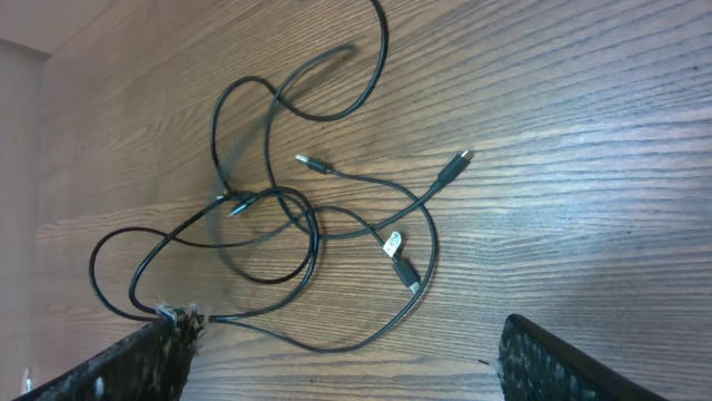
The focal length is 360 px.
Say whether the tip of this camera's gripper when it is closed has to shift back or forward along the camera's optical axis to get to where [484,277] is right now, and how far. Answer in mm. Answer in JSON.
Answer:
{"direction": "forward", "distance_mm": 169}

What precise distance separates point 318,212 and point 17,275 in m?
0.80

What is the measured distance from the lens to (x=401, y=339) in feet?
0.97

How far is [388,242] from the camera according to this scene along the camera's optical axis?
30.0cm

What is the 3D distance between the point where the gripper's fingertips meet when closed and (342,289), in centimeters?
24.2

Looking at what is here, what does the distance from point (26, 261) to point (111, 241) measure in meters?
0.36

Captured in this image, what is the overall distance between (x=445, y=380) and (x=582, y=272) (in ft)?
0.42

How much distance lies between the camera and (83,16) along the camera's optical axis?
0.68 metres

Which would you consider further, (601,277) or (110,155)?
(110,155)

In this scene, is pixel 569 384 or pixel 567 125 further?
pixel 567 125

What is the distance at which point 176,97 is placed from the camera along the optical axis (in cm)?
50.5

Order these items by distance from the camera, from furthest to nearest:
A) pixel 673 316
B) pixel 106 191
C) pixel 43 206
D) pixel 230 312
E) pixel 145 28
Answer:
pixel 43 206 → pixel 106 191 → pixel 145 28 → pixel 230 312 → pixel 673 316

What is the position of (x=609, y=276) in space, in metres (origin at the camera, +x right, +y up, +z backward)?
(0.159, -0.048, -0.222)

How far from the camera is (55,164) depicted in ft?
2.46

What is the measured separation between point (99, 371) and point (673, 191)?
275mm

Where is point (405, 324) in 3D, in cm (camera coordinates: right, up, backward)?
(4.3, -10.3, -29.5)

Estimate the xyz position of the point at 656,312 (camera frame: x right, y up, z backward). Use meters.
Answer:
(0.178, -0.066, -0.209)

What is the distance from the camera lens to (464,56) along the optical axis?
0.923 feet

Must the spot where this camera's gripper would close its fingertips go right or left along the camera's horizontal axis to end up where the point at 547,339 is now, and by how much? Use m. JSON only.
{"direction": "right", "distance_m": 0.042}

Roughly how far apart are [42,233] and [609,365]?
0.98m

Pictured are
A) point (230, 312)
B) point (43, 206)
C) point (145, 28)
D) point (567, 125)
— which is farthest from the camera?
point (43, 206)

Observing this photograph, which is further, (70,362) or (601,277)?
(70,362)

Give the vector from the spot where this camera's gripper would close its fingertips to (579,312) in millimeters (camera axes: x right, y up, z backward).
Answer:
(145, -38, -135)

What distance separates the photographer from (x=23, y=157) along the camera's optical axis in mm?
793

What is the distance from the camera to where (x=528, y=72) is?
25.5cm

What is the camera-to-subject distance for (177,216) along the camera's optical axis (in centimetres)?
48.5

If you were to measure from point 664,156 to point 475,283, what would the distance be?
140 millimetres
